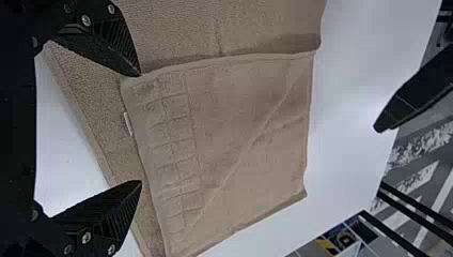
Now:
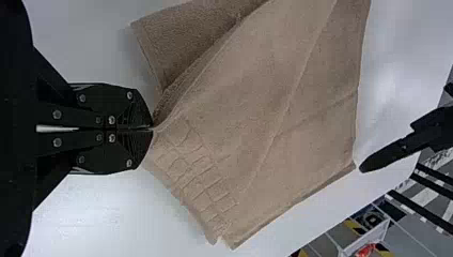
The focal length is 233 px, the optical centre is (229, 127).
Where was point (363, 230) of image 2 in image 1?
[336, 251]
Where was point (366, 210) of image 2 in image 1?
[340, 230]
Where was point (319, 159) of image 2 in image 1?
[267, 183]
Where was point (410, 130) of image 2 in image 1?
[370, 157]
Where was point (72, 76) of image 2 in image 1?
out of view
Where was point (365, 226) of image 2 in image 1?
[338, 246]
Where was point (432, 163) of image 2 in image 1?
[405, 186]
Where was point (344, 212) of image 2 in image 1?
[299, 238]
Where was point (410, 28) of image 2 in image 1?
[365, 56]
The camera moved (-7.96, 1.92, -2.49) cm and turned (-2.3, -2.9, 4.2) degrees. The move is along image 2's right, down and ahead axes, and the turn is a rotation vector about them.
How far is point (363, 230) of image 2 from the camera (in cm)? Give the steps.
In image 1: (336, 251)
Lens distortion: small
Corrected for the turn = (336, 251) rotated by (2.3, 2.9, -4.2) degrees = (357, 234)
Parallax in x = 357 - 363 = -6 px, too small to triangulate
Estimated depth ~ 213.7 cm
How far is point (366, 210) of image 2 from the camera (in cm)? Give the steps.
In image 1: (340, 230)
Lens distortion: small
Corrected for the turn = (340, 230) rotated by (2.3, 2.9, -4.2) degrees = (360, 213)
Parallax in x = 360 - 366 = -6 px, too small to triangulate
Estimated depth ~ 229.2 cm
